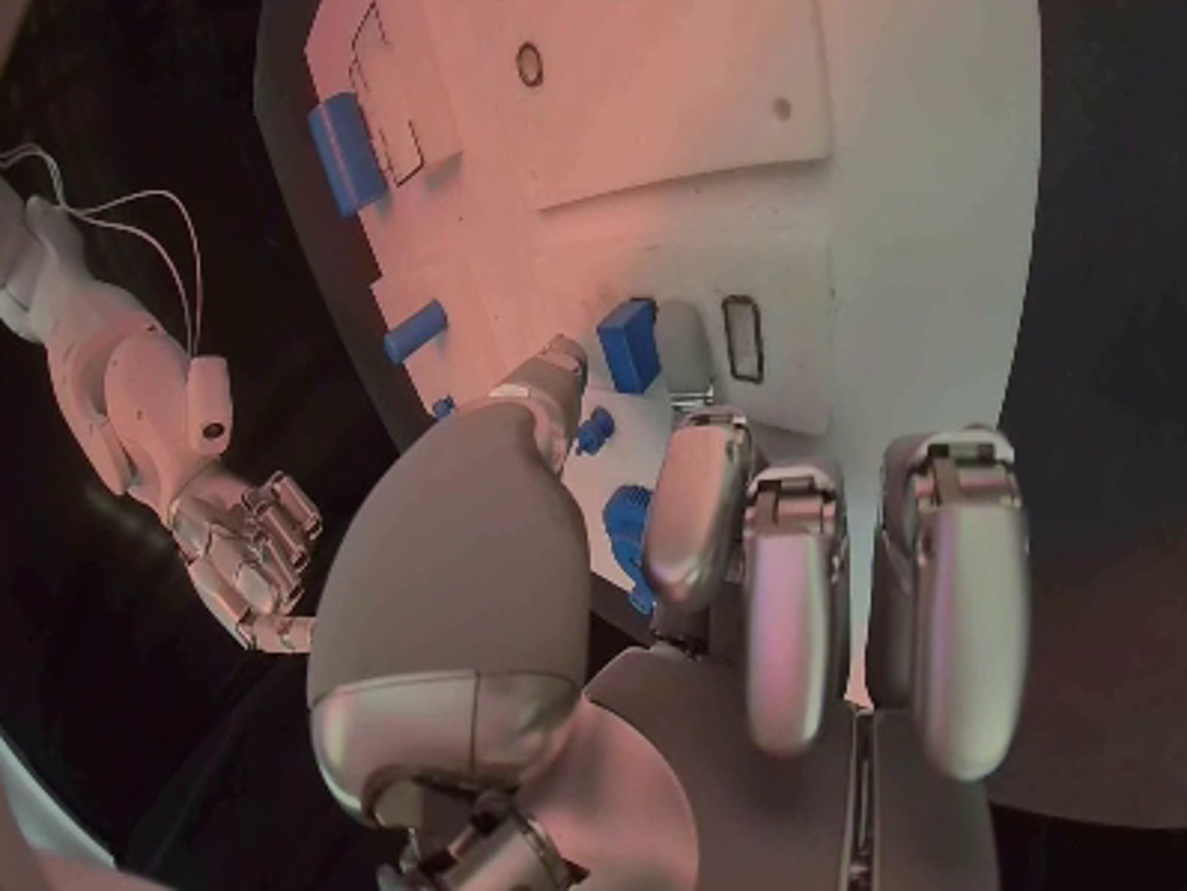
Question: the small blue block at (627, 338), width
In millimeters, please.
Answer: The small blue block at (627, 338) measures 19mm across.

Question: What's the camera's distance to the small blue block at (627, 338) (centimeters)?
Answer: In camera coordinates, the small blue block at (627, 338) has a depth of 13.2cm.

